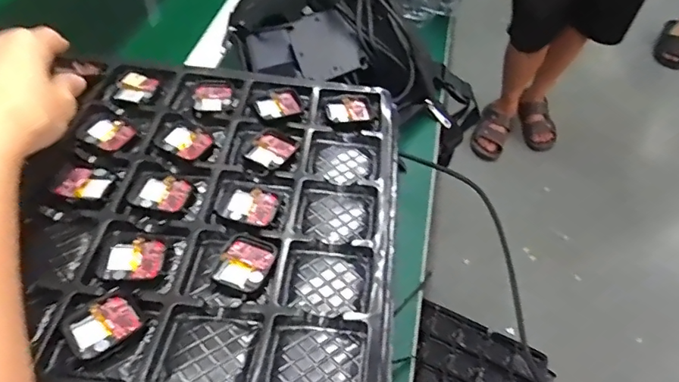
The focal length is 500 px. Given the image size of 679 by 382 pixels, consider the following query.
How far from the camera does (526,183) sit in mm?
1518

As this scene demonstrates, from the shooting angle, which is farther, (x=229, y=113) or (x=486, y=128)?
(x=486, y=128)

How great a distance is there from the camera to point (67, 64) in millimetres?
468

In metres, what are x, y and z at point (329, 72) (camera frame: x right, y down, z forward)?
(-0.012, -0.135, 0.567)

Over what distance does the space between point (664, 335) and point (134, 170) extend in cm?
130.2

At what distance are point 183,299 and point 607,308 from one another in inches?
50.68

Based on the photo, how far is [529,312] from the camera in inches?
51.50

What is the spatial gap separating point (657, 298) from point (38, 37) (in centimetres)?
145.7

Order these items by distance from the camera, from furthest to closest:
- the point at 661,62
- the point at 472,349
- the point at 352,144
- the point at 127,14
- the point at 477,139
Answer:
the point at 661,62, the point at 477,139, the point at 127,14, the point at 472,349, the point at 352,144

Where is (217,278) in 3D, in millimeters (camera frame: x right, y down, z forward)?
(-84, 60, 344)

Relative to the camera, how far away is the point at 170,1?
1.321 metres

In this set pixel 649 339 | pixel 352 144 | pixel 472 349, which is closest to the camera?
pixel 352 144

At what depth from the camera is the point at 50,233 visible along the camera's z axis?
365 mm

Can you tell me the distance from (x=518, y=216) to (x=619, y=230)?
399mm

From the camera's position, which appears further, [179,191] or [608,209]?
[608,209]

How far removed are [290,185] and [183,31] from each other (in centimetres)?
112.3

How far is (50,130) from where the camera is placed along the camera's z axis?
0.355 m

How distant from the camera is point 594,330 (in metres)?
1.269

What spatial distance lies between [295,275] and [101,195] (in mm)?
163

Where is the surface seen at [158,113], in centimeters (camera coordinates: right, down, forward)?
(-15.9, -6.8, 43.8)

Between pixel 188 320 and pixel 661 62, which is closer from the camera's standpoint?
pixel 188 320

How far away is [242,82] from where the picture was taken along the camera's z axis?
0.477m

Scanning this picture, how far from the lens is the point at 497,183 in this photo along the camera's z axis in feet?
4.847
